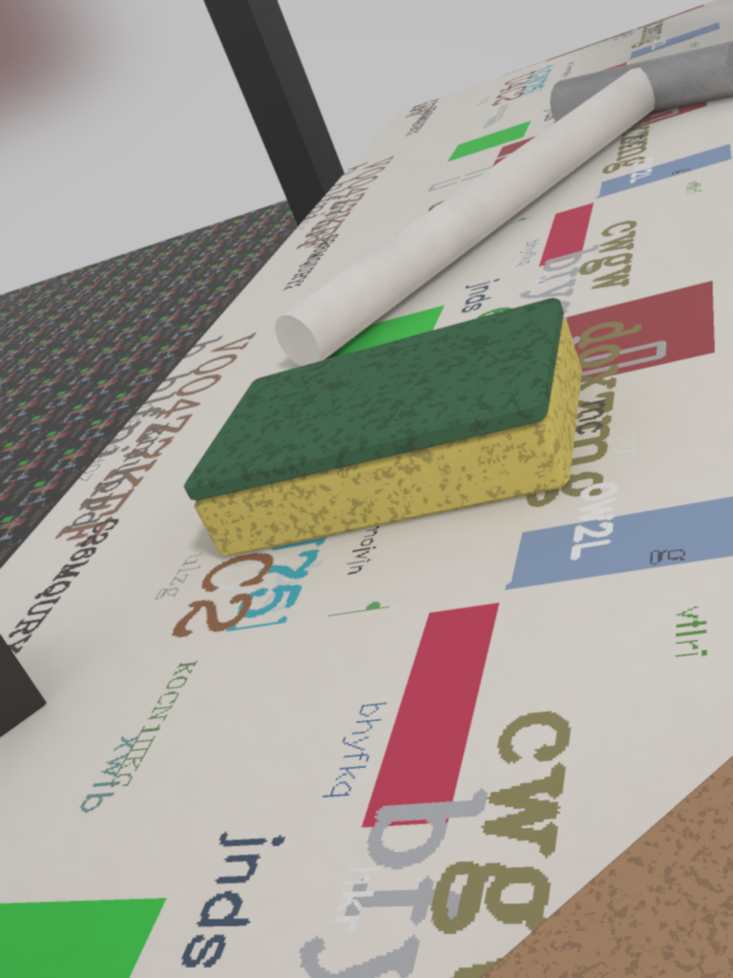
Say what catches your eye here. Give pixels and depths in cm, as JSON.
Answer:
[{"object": "sponge", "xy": [395, 433], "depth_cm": 29.0}]

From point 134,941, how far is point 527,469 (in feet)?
0.493

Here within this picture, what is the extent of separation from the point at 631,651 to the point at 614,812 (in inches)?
1.68

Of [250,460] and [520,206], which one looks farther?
[520,206]

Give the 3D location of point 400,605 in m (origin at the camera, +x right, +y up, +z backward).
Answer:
(0.009, -0.030, -0.269)

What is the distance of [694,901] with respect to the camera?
0.380 ft

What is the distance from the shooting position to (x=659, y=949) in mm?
113

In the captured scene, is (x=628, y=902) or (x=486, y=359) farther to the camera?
(x=486, y=359)

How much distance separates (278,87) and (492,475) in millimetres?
1132

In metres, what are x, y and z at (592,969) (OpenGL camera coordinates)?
(0.024, -0.051, -0.113)

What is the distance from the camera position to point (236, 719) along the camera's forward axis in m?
0.254

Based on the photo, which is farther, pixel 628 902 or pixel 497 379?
pixel 497 379

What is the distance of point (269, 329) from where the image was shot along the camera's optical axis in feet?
1.678

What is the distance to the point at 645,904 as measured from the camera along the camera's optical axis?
0.386 ft

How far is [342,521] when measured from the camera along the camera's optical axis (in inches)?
12.12

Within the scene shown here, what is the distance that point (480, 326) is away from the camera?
13.16 inches

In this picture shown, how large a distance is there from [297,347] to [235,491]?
14.0 centimetres

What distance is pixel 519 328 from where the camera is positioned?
0.321m
